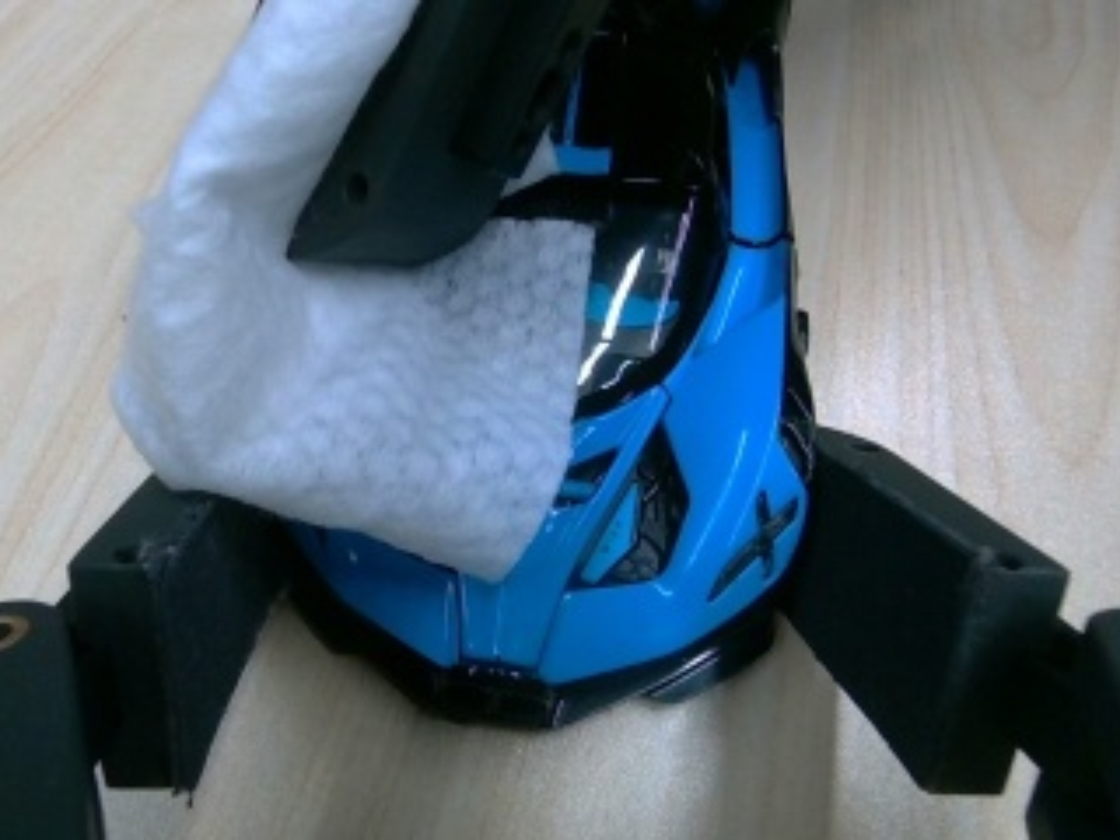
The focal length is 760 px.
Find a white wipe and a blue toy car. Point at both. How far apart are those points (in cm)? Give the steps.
White wipe: pixel (344, 393), depth ≈ 6.8 cm
Blue toy car: pixel (628, 610), depth ≈ 7.8 cm
Gap in the image plane ≈ 3.5 cm
Depth gap = 7.8 − 6.8 = 1.0 cm
Distance = √(gap in the image plane² + depth gap²) = √(3.5² + 1.0²) = 3.6 cm
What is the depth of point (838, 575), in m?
0.078
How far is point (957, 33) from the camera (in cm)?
15.6
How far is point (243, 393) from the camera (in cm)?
6.5
